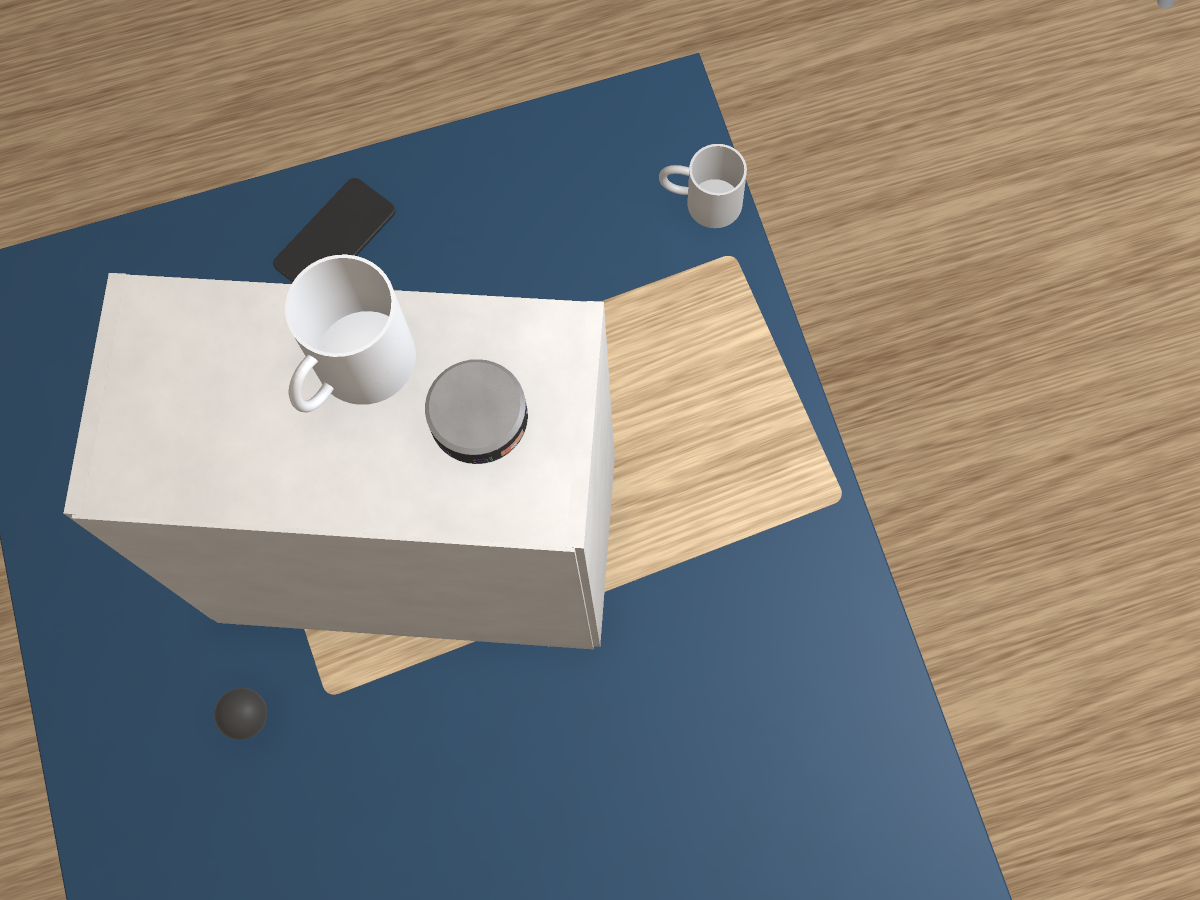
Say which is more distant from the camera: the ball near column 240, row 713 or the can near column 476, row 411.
the ball
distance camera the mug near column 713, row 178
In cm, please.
188 centimeters
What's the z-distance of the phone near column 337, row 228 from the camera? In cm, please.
187 centimeters
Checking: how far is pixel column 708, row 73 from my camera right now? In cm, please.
266 centimeters
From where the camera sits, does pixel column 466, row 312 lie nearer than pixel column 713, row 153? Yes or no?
yes
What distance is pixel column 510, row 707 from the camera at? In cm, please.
169 centimeters
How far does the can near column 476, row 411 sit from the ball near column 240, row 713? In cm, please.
57 centimeters
